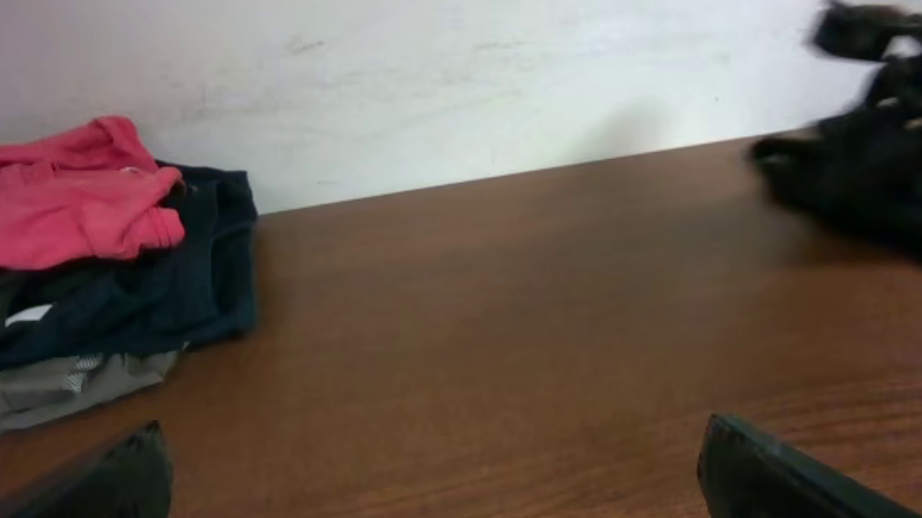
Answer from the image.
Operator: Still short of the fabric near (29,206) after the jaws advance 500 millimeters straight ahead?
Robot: No.
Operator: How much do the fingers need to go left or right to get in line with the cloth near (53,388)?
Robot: Left 249 millimeters.
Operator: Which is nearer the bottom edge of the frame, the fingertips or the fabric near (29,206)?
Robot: The fingertips.
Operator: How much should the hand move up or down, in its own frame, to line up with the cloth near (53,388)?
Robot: Down 160 millimeters.
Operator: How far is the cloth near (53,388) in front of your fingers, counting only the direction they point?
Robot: ~204 millimeters.
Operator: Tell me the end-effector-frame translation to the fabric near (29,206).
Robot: Left 287 millimeters, then down 66 millimeters, then forward 284 millimeters.
